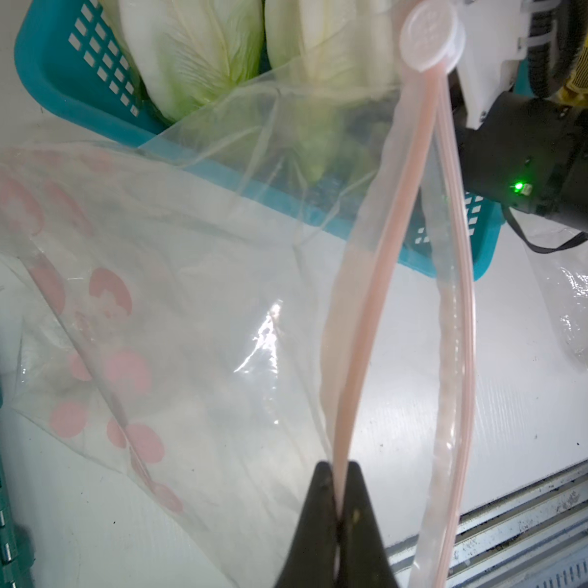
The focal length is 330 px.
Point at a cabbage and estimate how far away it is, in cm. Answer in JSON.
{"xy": [194, 41], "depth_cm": 21.8}
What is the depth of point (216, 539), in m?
0.30
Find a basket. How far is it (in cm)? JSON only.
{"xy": [73, 68], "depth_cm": 22.4}
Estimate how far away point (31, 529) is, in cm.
27.2
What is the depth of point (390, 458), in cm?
35.6
